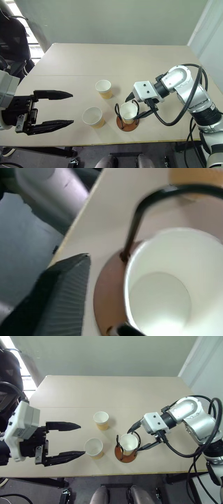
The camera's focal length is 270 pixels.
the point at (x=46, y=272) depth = 8.6 cm
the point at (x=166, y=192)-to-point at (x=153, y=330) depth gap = 9.0 cm
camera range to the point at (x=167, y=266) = 23.2 cm
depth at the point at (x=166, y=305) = 23.9 cm
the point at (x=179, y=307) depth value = 23.9 cm
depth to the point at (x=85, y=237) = 25.5 cm
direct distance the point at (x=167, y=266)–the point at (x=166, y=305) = 3.5 cm
